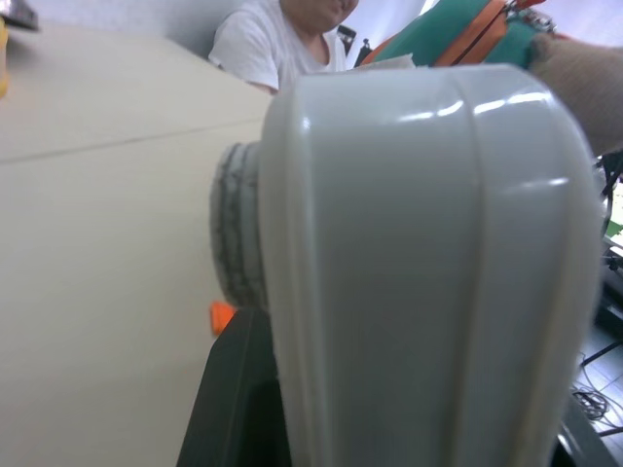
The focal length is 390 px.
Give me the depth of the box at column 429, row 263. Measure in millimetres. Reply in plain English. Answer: From the lens, the box at column 429, row 263 is about 53 millimetres away.
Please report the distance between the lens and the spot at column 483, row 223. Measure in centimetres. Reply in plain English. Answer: The spot at column 483, row 223 is at a depth of 5.2 centimetres.
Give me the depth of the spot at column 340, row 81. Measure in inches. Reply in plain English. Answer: Seen from the camera, the spot at column 340, row 81 lies at a depth of 2.4 inches.
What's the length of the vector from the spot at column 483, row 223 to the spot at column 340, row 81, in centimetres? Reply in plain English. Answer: The straight-line distance between the spot at column 483, row 223 and the spot at column 340, row 81 is 3.2 centimetres.
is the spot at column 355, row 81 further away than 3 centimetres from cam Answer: Yes.
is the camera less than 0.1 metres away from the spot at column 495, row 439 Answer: Yes.
